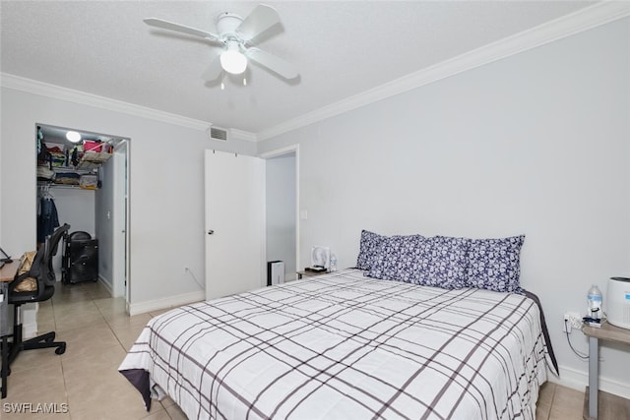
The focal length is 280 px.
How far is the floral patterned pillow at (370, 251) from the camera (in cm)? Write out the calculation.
Edges: (374, 232), (362, 269)
Real size ≈ 38.4 cm
Size in the image = √((374 - 362)² + (269 - 232)²) = 39 px
Depth = focal length · real size / size in the image = 280 · 38.4 / 39 = 275.7 cm
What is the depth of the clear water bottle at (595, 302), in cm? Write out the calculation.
Edges: (594, 285), (594, 319)
Real size ≈ 20.6 cm
Size in the image = 319 - 285 = 34 px
Depth = focal length · real size / size in the image = 280 · 20.6 / 34 = 169.6 cm
